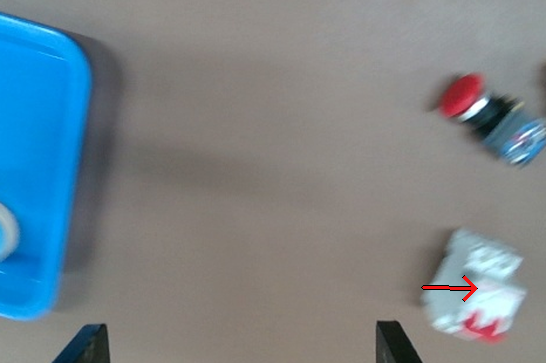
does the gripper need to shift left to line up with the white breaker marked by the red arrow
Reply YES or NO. NO.
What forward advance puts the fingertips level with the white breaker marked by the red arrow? 169 millimetres.
